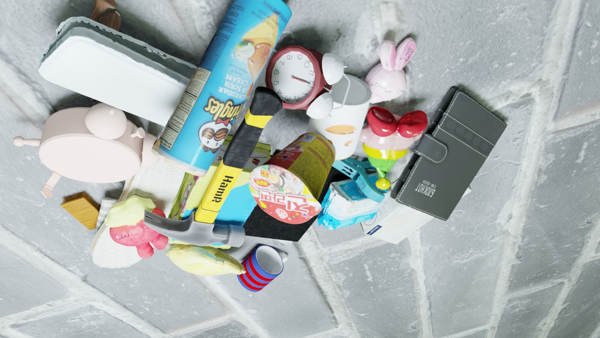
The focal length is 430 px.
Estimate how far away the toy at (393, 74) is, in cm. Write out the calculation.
Endpoints: (389, 40), (373, 104)
Actual span ≈ 9.6 cm
Span in the image = sqrt((389 - 373)^2 + (104 - 40)^2) = 66 px
Distance = focal length * actual span / span in the image = 430 * 9.6 / 66 = 62.5 cm
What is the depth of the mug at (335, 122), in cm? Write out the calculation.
Endpoints: (308, 132), (361, 80)
Actual span ≈ 11.2 cm
Span in the image = sqrt((361 - 308)^2 + (132 - 80)^2) = 74 px
Distance = focal length * actual span / span in the image = 430 * 11.2 / 74 = 65.1 cm
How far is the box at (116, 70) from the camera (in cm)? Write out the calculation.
Endpoints: (51, 42), (180, 98)
Actual span ≈ 17.5 cm
Span in the image = sqrt((180 - 51)^2 + (98 - 42)^2) = 141 px
Distance = focal length * actual span / span in the image = 430 * 17.5 / 141 = 53.4 cm
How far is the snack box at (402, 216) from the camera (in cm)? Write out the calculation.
Endpoints: (361, 225), (433, 217)
Actual span ≈ 14.8 cm
Span in the image = sqrt((433 - 361)^2 + (225 - 217)^2) = 72 px
Distance = focal length * actual span / span in the image = 430 * 14.8 / 72 = 88.4 cm
